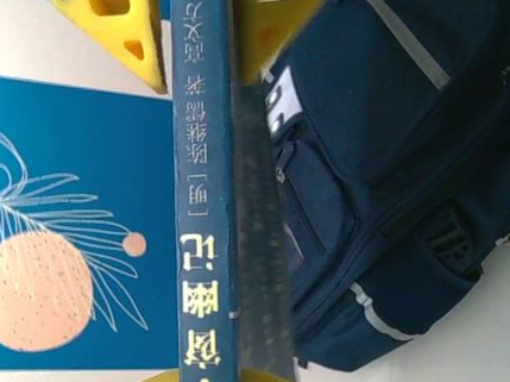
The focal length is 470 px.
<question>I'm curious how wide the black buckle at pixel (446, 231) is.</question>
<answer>Around 2.9 cm</answer>
